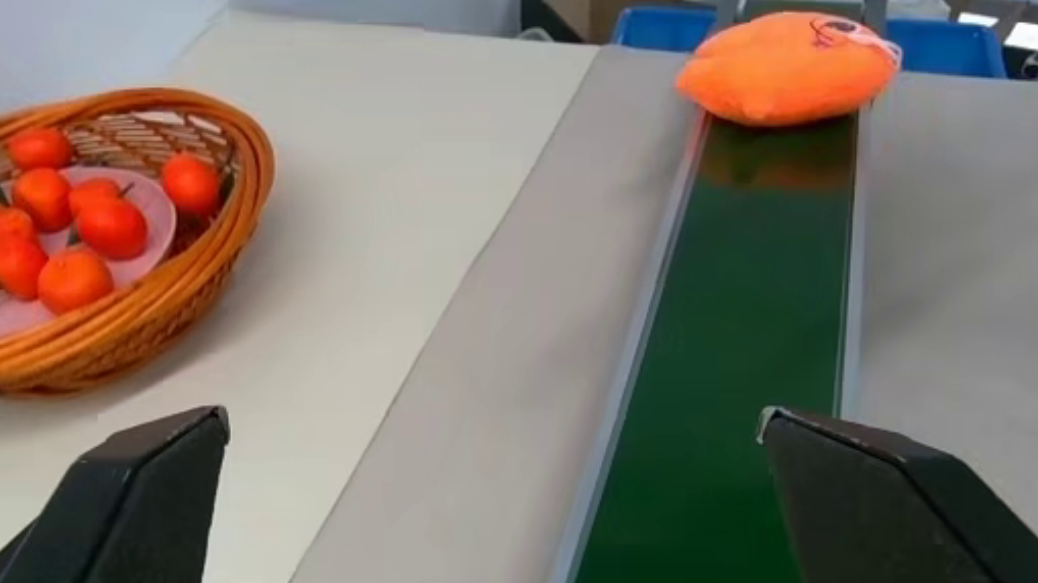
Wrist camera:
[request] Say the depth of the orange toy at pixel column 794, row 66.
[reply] 17.3 in
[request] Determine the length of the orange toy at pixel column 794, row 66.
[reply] 4.5 in
